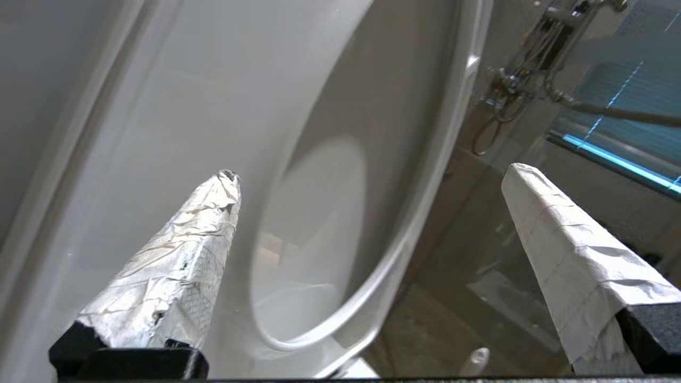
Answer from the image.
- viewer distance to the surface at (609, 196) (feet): 4.4
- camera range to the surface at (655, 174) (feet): 4.2
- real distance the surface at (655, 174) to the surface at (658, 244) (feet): 0.8
